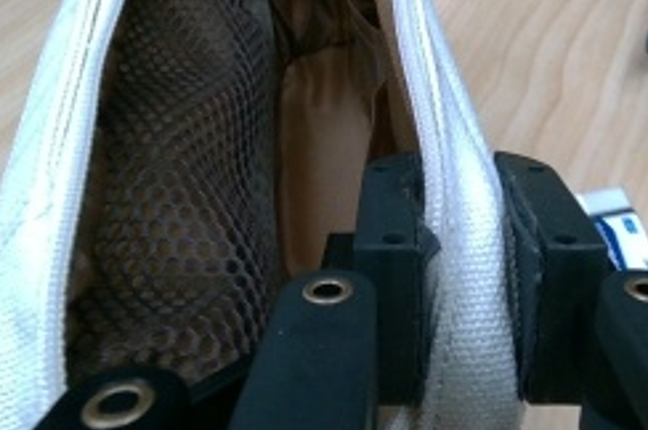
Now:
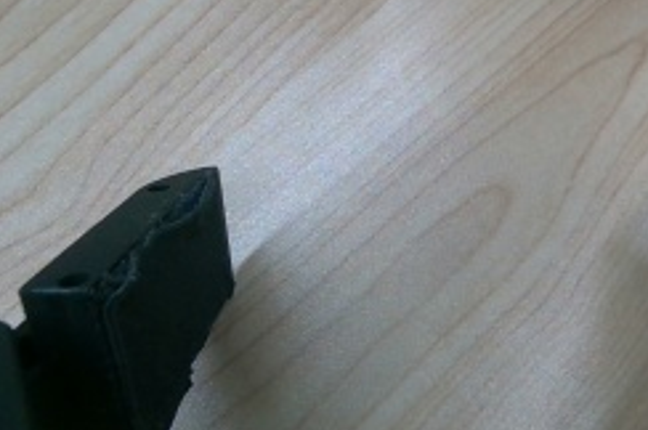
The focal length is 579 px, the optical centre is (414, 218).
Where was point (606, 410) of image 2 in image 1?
out of view
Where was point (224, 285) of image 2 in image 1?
on the gripper
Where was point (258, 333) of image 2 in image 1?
out of view
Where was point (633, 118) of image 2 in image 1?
out of view
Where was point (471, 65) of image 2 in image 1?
out of view
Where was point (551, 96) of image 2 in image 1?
out of view
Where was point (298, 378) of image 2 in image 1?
out of view
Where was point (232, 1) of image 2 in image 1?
out of view
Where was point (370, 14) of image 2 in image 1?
out of view
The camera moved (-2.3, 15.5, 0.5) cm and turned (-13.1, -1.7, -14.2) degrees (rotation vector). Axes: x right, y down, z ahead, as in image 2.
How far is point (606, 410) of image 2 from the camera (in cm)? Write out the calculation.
Match in image 1: out of view, so can't triangulate
Estimated depth ≈ 9.3 cm
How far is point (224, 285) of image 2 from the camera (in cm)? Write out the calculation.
Match in image 1: it moves with the camera, so can't triangulate
Estimated depth ≈ 9.4 cm
